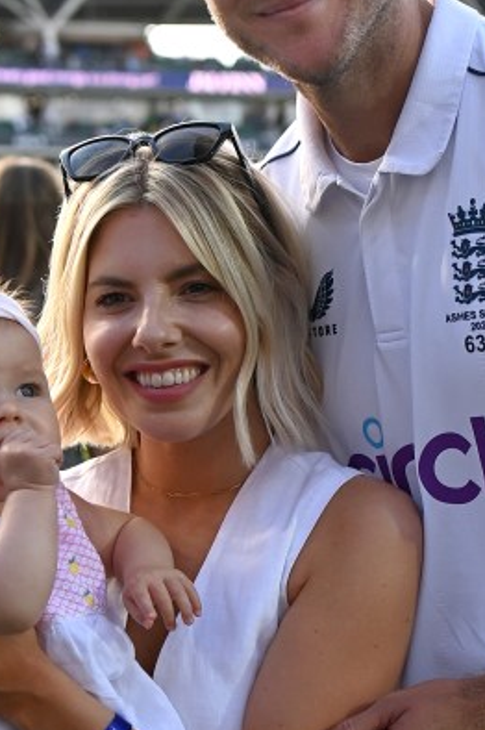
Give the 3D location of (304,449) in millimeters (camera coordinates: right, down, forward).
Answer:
(81, 111, 2318)

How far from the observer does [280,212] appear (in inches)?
94.7

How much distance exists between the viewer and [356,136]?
2.42 meters

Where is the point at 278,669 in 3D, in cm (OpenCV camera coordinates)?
(4, 36, 209)

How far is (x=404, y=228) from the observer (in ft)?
7.70

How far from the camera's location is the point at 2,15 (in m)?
71.8

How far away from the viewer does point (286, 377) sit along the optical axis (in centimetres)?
233

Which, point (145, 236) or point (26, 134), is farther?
point (26, 134)

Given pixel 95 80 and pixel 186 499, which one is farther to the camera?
pixel 95 80

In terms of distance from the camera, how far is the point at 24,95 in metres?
69.5

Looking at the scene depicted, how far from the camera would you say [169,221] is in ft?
7.35

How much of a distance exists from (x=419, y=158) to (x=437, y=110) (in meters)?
0.07

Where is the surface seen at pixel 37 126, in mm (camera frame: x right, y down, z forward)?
(-7751, -8997, 68942)

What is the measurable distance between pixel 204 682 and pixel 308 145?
81 centimetres

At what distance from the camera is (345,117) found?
2409 mm

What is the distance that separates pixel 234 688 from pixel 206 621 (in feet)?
0.30

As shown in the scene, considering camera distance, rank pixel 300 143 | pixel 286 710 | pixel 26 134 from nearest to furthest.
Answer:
pixel 286 710, pixel 300 143, pixel 26 134

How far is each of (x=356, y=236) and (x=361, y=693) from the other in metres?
0.65

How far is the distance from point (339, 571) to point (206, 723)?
9.7 inches

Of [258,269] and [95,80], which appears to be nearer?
[258,269]

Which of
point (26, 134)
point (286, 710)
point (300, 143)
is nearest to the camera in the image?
point (286, 710)

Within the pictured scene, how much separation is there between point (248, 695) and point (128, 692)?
5.8 inches

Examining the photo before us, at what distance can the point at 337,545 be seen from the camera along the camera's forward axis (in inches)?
85.5
